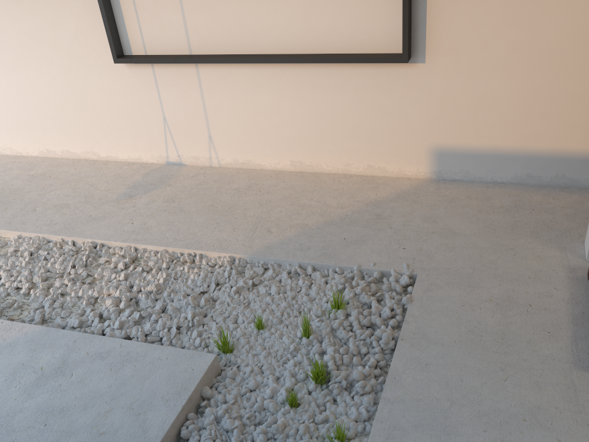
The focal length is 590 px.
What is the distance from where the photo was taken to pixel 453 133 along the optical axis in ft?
11.9

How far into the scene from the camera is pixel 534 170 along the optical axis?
3.57m

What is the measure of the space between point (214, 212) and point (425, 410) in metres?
2.00

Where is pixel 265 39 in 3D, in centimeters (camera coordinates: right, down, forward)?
(-18, -110, 373)

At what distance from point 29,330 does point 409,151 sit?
2.41m

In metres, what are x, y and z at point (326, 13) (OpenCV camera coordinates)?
(0.19, -1.19, 3.53)

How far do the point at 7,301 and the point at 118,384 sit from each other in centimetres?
118

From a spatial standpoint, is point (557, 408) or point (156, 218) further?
point (156, 218)

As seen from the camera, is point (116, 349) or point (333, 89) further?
point (333, 89)

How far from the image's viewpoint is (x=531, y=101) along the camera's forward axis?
11.1 ft

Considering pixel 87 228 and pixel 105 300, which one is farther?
pixel 87 228

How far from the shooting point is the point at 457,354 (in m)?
2.38

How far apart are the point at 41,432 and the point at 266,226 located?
5.63 feet

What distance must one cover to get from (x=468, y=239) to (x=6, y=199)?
312cm

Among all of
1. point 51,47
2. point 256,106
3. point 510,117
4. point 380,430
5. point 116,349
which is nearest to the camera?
point 380,430

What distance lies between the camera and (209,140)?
424cm

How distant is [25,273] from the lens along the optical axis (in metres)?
3.32

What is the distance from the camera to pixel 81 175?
444 centimetres

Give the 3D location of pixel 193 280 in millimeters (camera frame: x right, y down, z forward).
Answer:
(-529, 312, 3116)

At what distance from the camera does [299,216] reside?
11.7 feet

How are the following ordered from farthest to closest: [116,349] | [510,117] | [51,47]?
[51,47], [510,117], [116,349]

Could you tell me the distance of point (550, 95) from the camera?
3349mm

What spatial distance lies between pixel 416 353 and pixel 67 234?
7.57 feet
